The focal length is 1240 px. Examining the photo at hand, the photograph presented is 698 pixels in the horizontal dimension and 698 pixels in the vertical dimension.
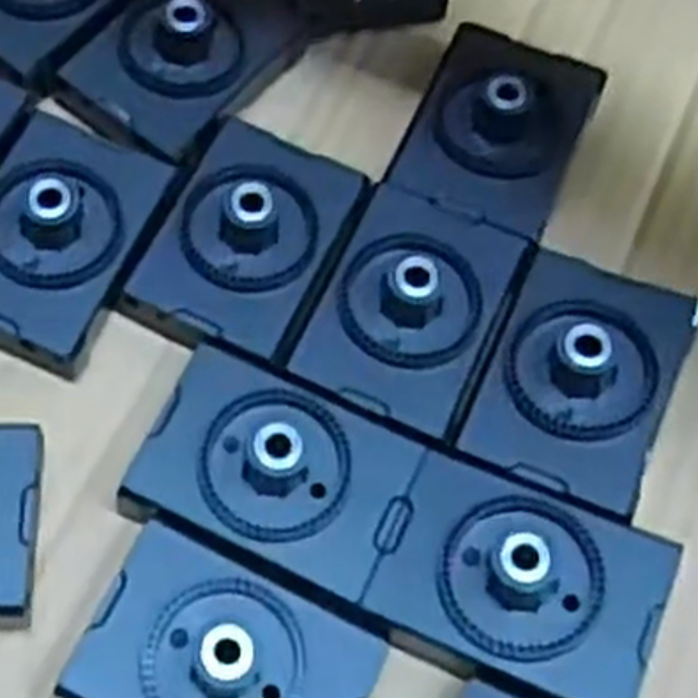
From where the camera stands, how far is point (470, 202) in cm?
31.3

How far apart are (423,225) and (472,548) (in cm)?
8.1

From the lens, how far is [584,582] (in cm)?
27.0

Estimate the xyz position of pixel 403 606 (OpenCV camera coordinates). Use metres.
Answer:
(0.011, 0.054, 0.270)

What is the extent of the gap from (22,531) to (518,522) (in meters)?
0.11

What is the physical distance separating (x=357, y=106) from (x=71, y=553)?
14.2 cm

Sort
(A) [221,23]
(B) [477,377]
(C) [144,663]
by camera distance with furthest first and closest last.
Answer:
(A) [221,23] → (B) [477,377] → (C) [144,663]

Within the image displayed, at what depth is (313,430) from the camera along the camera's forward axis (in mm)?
284

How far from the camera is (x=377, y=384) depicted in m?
0.29

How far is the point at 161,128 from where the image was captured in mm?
312

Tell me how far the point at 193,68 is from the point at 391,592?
5.65 inches

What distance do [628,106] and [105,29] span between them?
0.477ft

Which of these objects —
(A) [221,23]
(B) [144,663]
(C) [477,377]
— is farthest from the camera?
(A) [221,23]

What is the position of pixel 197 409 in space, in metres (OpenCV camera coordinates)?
(-0.035, 0.014, 0.282)

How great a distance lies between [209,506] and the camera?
0.27m

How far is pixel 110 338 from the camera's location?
30.2cm

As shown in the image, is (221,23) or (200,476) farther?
(221,23)

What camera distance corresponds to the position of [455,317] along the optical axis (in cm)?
29.7

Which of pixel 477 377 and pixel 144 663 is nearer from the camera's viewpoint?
pixel 144 663

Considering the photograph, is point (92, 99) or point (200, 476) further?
point (92, 99)

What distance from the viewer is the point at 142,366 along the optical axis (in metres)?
0.30

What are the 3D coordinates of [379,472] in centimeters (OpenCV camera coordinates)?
(0.7, 2.7, 28.2)
